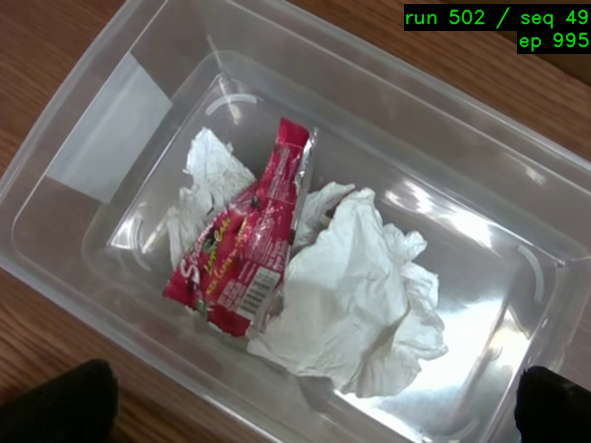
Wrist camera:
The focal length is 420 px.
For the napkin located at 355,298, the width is 4.1 inches.
